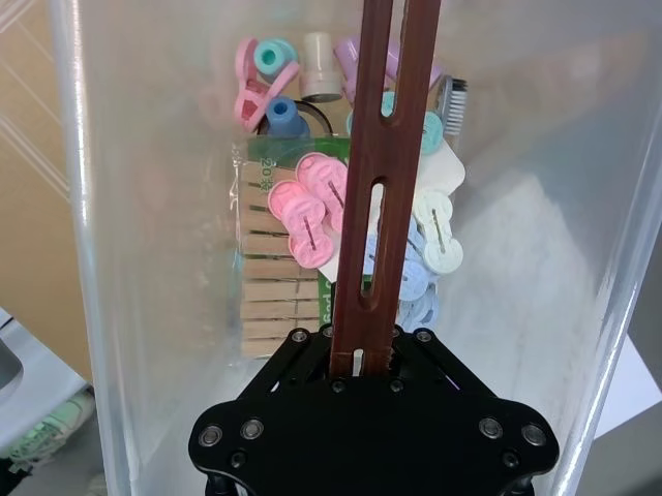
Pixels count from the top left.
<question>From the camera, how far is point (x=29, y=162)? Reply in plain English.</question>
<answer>The distance between the lens and point (x=29, y=162) is 35.1cm.</answer>
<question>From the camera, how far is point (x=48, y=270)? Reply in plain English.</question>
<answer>The distance between the lens and point (x=48, y=270) is 39.7cm.</answer>
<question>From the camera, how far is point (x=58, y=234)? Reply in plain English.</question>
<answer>The distance between the lens and point (x=58, y=234) is 38.6cm.</answer>
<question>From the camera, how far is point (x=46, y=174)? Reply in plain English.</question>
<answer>The distance between the lens and point (x=46, y=174) is 35.6cm.</answer>
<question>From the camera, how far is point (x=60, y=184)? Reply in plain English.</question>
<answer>The distance between the lens and point (x=60, y=184) is 36.3cm.</answer>
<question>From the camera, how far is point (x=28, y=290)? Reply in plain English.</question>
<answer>The distance between the lens and point (x=28, y=290) is 40.2cm.</answer>
